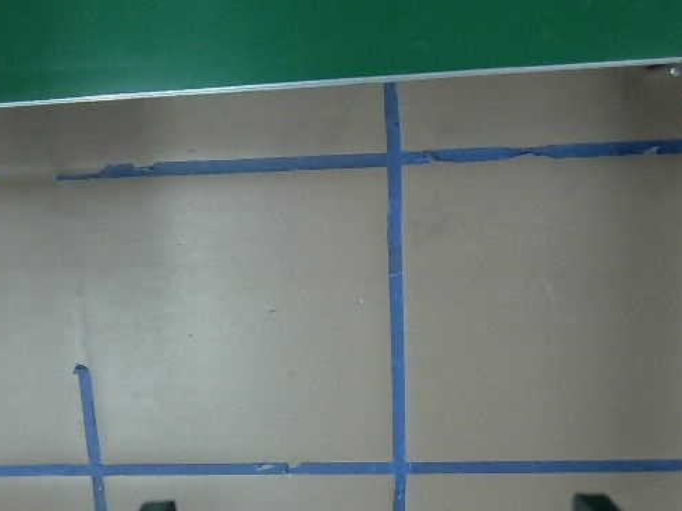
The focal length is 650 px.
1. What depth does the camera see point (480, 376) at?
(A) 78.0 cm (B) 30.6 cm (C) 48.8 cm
(C) 48.8 cm
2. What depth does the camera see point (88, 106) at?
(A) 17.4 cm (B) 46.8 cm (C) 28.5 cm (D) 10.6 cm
(B) 46.8 cm
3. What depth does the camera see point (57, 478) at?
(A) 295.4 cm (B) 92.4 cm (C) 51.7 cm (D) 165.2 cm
(C) 51.7 cm
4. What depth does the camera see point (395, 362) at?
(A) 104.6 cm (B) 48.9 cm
(B) 48.9 cm
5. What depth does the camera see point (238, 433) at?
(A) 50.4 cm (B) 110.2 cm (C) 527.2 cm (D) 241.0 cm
(A) 50.4 cm
